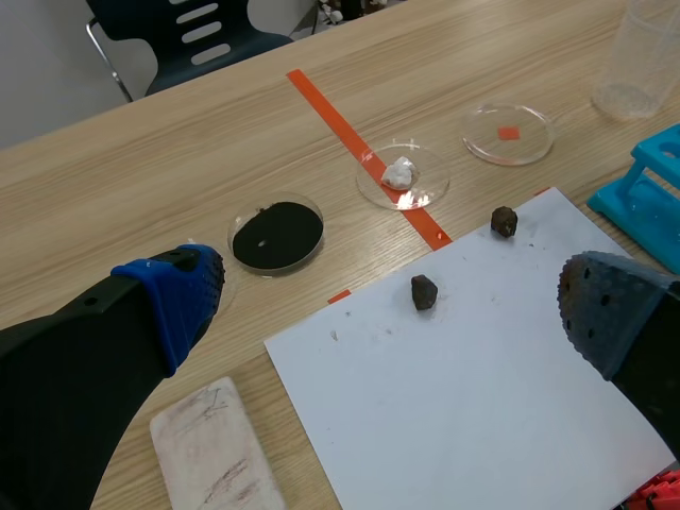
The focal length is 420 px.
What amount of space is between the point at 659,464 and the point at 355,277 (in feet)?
0.79

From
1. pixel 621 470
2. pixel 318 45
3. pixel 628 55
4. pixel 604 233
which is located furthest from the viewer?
pixel 318 45

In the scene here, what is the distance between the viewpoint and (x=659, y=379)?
0.08 metres

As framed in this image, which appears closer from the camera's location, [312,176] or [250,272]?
[250,272]

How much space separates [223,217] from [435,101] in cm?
27.1

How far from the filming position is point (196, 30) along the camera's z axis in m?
1.03

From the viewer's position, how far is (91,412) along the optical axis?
0.07 meters

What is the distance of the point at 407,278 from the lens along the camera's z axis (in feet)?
1.15

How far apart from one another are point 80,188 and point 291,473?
1.203 feet

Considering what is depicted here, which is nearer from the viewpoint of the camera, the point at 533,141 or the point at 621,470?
the point at 621,470

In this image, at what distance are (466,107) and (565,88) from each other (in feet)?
0.39

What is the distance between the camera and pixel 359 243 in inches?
14.75

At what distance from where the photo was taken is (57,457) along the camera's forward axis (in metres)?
0.07

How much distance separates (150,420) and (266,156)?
27.6 cm

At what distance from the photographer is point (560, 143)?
0.42m

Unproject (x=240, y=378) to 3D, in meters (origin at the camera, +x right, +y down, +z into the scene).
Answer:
(-0.078, 0.088, 0.314)

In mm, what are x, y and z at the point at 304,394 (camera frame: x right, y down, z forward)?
(-29, 97, 304)

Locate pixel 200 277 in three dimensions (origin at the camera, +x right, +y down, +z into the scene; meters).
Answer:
(-0.036, 0.004, 0.104)

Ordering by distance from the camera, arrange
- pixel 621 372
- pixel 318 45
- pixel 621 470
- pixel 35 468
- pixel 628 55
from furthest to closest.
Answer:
pixel 318 45
pixel 628 55
pixel 621 470
pixel 621 372
pixel 35 468

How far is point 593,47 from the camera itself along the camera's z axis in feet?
1.68

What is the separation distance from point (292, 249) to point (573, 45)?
446 mm

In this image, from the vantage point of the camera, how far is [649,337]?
78 mm
